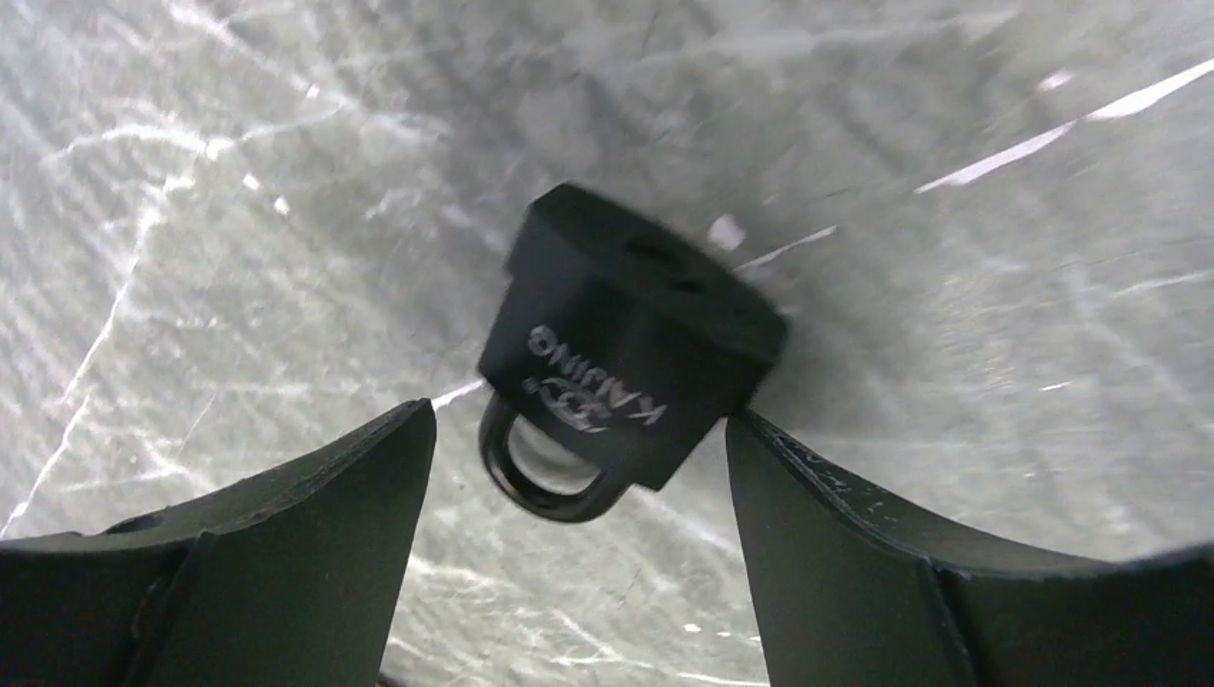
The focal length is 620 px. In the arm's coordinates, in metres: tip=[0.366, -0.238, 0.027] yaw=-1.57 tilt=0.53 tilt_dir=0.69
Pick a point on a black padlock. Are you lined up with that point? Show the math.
Black padlock: at (634, 347)
Where the gripper would land: (580, 419)
Offset right in the image ≈ 0.017 m
Offset up in the image ≈ 0.028 m
Image right, in the arm's axes = (cos(yaw), sin(yaw)) = (cos(-1.57), sin(-1.57)) = (0.001, -1.000)
Image up, in the arm's axes = (-sin(yaw), cos(yaw)) = (1.000, 0.001)
Move = offset right × image right + offset up × image up = 0.017 × (0.001, -1.000) + 0.028 × (1.000, 0.001) = (0.028, -0.017) m
New position = tip + move = (0.366, -0.238) + (0.028, -0.017) = (0.394, -0.255) m
Distance to move = √(0.028² + (-0.017)²) = 0.033 m
Lined up (within 0.02 m)? 0.033 ≥ 0.02, so no
